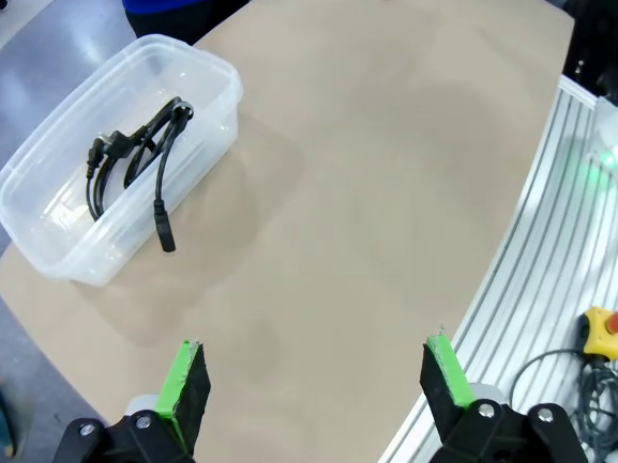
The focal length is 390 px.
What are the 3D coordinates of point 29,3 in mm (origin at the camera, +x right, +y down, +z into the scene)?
(-2464, -2045, 2333)

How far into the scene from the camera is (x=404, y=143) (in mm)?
532

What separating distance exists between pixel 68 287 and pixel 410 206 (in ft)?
1.556

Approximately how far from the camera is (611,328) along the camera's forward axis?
0.485 m

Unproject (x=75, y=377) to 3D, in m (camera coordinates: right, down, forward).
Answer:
(-0.299, 0.183, 0.407)

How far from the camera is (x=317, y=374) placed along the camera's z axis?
413mm

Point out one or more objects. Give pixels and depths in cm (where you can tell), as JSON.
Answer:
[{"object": "ribbed metal rail", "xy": [573, 252], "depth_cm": 61.8}, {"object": "yellow emergency stop", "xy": [605, 328], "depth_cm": 49.6}, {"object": "clear plastic bin", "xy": [48, 225]}]

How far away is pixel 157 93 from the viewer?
55.5 centimetres

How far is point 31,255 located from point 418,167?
494 millimetres

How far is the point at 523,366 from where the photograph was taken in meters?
0.544

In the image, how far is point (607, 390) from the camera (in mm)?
505

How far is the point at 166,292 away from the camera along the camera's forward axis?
1.483ft

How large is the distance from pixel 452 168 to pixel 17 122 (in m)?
2.427

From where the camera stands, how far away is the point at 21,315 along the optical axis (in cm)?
43.8

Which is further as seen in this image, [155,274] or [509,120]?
[509,120]

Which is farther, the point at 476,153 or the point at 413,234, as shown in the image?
the point at 476,153

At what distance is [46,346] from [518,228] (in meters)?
0.783

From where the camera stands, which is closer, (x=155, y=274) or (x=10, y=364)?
(x=155, y=274)
